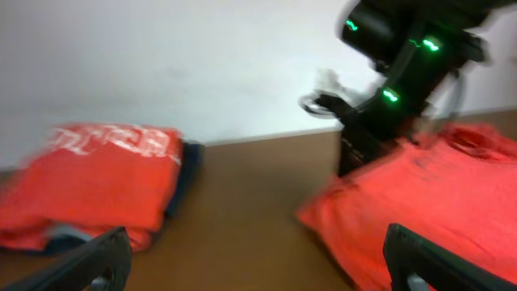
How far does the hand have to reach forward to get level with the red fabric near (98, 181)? Something like 0.212 metres.
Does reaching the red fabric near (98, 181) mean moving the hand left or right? My answer: left.
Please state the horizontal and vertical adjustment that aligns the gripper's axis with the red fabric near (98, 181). Shift 0.208 metres left and 0.118 metres down.
